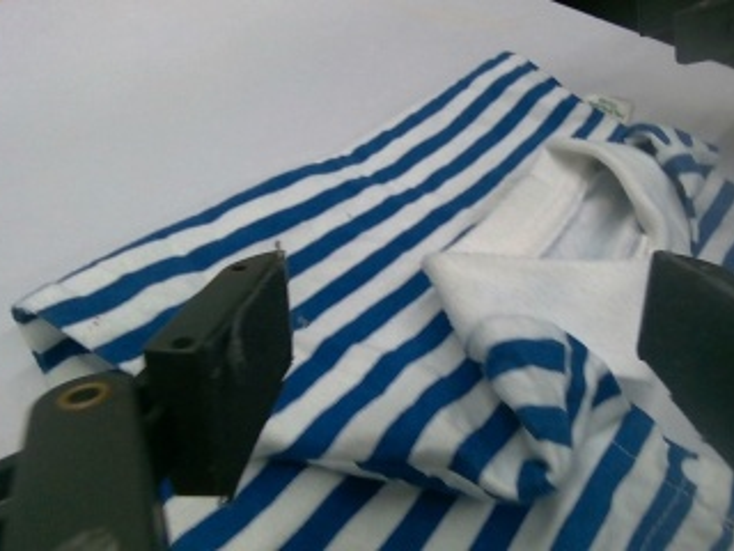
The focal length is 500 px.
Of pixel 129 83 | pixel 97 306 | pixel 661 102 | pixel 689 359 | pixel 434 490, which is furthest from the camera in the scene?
pixel 661 102

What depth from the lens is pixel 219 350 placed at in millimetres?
69

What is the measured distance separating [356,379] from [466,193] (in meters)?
0.115

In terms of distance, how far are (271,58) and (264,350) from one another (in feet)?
0.917

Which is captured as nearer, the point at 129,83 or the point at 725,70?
the point at 129,83

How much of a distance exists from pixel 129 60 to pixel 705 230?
0.331 metres

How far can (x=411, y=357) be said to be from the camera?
173 millimetres

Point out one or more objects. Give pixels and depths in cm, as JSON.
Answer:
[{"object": "shirt", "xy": [388, 265], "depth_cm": 20.2}]

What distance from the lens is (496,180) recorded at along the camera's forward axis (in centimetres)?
24.7

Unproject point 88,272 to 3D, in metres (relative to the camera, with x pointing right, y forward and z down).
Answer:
(-0.101, 0.191, -0.001)

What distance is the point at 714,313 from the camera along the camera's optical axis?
75 millimetres

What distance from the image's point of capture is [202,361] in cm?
6.5

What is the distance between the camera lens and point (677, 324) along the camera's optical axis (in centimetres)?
8.4

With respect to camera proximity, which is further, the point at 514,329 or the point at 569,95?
the point at 569,95

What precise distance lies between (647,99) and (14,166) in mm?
368

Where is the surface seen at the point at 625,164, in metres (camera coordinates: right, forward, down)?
(0.117, 0.215, -0.050)

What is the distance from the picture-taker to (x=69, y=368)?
0.541 ft

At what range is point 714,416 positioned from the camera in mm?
75
